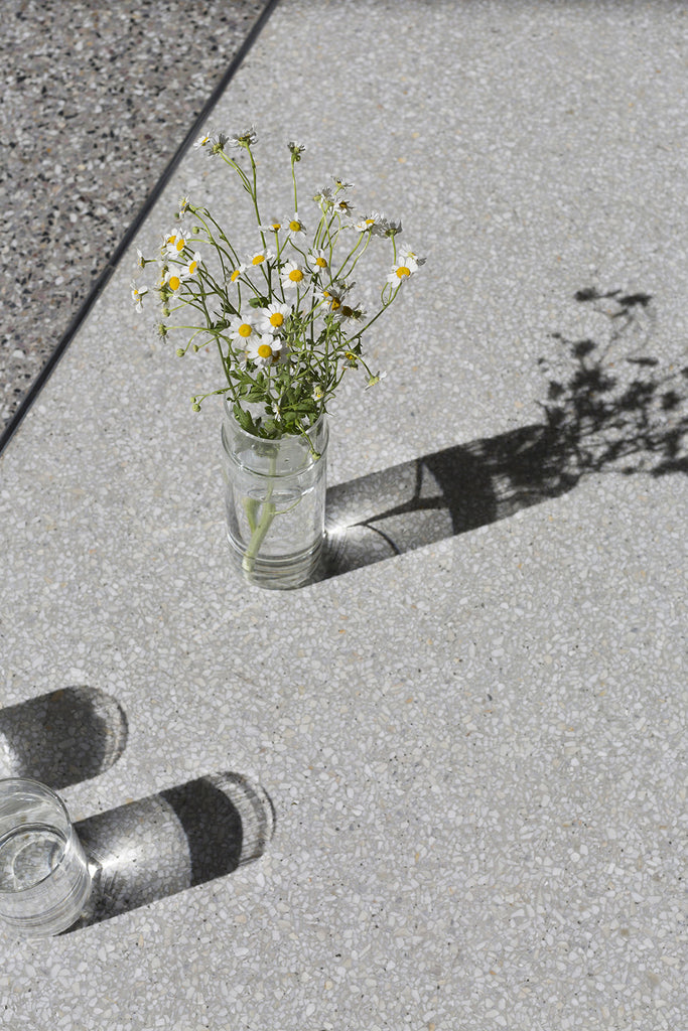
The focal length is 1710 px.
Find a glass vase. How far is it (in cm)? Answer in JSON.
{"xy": [275, 503], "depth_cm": 123.1}
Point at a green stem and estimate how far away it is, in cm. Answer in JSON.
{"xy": [262, 522], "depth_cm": 124.7}
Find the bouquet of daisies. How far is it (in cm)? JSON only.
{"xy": [274, 297], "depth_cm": 109.1}
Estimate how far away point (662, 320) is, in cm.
146.3
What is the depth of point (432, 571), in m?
1.33
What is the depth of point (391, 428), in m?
1.39
